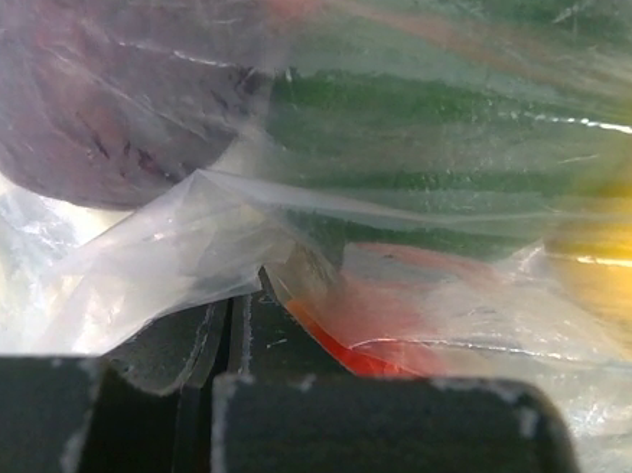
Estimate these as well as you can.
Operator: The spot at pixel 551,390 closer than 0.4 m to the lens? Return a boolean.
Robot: true
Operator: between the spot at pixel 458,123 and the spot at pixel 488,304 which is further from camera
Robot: spot at pixel 488,304
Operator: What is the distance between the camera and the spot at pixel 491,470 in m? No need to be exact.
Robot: 0.03
